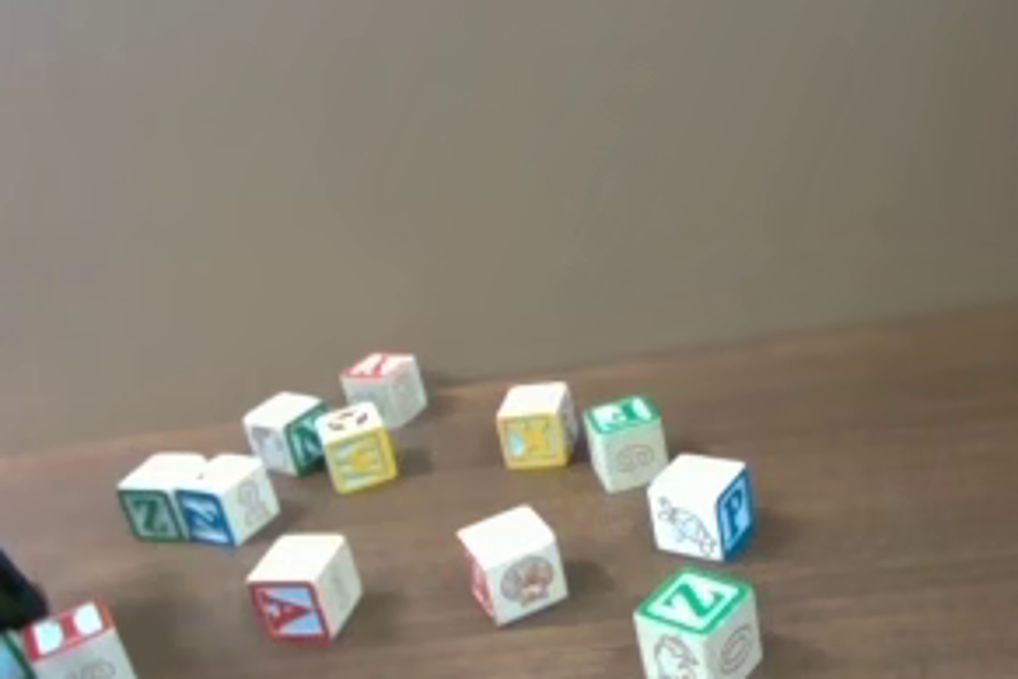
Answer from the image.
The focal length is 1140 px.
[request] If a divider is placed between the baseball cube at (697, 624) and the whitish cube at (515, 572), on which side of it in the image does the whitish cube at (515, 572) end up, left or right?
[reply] Left
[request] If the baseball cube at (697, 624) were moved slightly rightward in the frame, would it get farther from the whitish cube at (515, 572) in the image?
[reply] Yes
